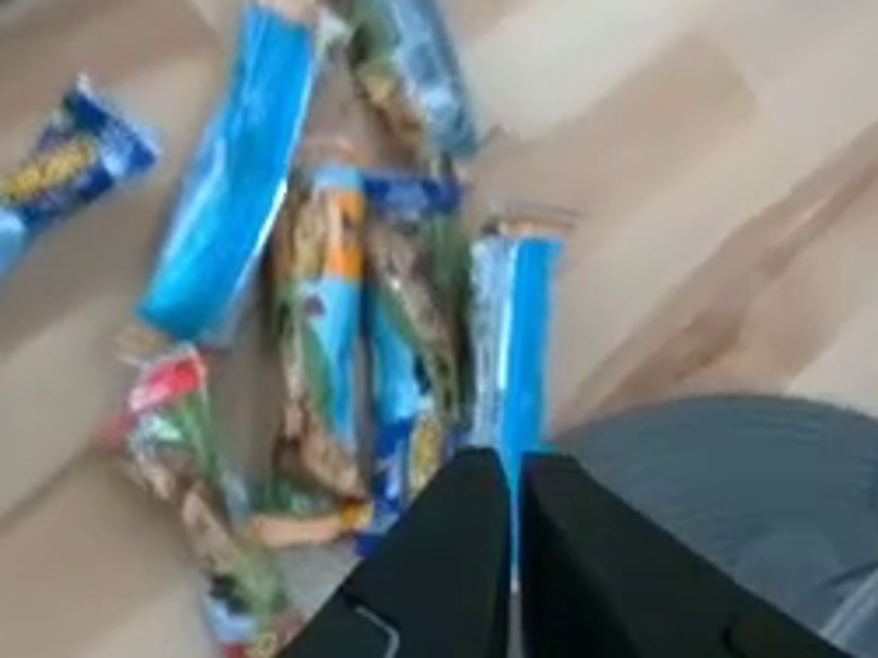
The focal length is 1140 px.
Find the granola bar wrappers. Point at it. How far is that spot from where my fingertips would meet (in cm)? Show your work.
Where the fingertips would meet: at (513, 499), depth ≈ 11.0 cm
Granola bar wrappers: at (232, 190), depth ≈ 35.7 cm
Ahead = object depth - fingertip depth = 35.7 - 11.0 = 24.7 cm
Right of the fingertips ≈ -6.5 cm
Down from the fingertips ≈ -5.4 cm
Total distance = sqrt(ahead^2 + right^2 + down^2) = sqrt(24.7^2 + (-6.5)^2 + (-5.4)^2) = 26.1 cm
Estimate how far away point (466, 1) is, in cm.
41.4
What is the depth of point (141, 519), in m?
0.358
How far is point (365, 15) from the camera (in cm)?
38.8
